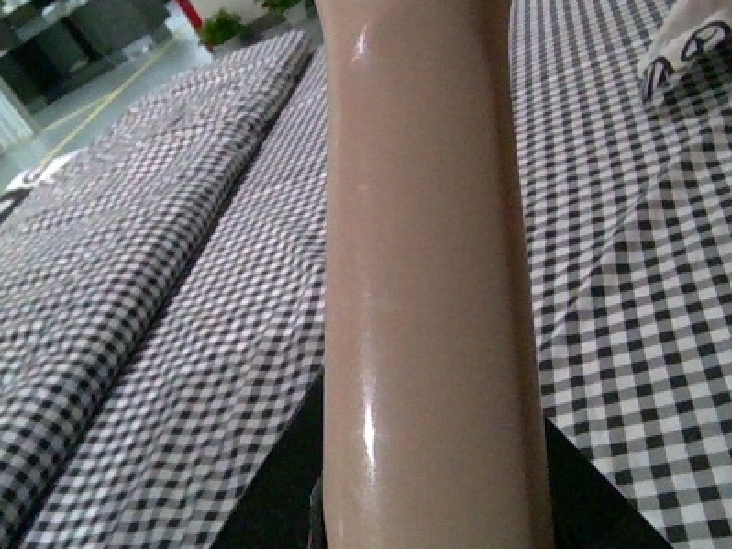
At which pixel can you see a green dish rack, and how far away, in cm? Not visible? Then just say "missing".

missing

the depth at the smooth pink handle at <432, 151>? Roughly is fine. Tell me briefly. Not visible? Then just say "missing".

Close to 8 centimeters.

